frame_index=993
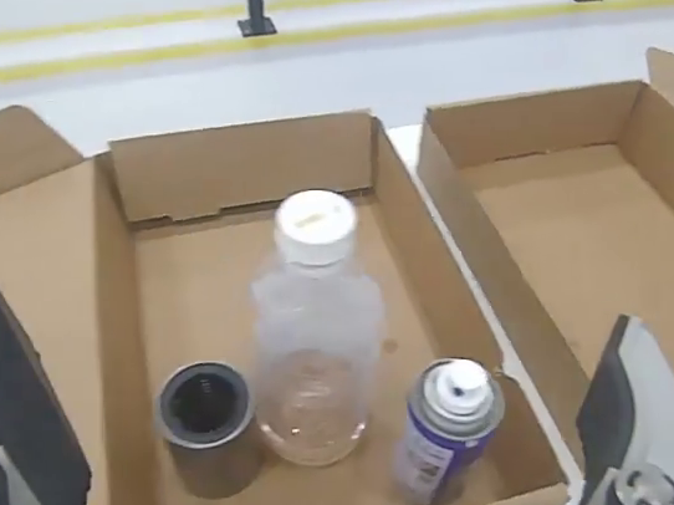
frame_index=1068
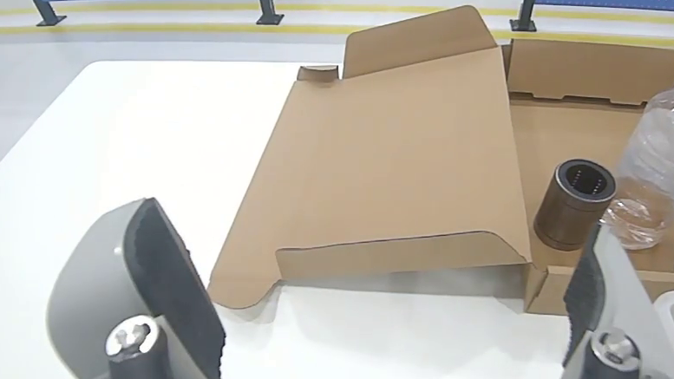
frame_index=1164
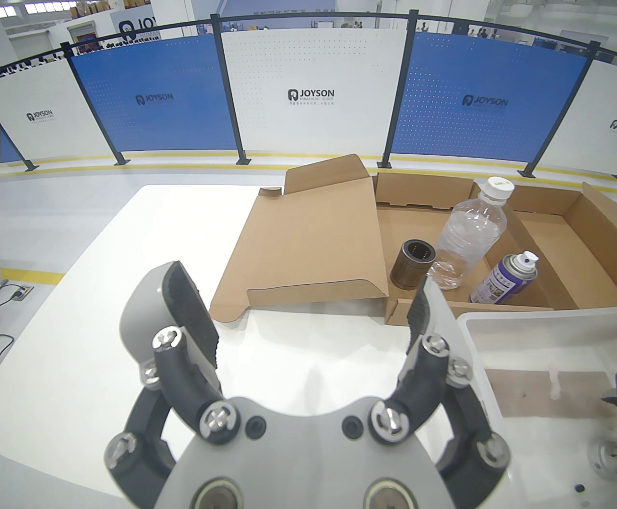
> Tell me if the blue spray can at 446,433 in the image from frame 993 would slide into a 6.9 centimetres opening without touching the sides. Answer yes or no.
yes
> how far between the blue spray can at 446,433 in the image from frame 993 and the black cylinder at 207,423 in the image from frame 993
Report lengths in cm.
12.6 centimetres
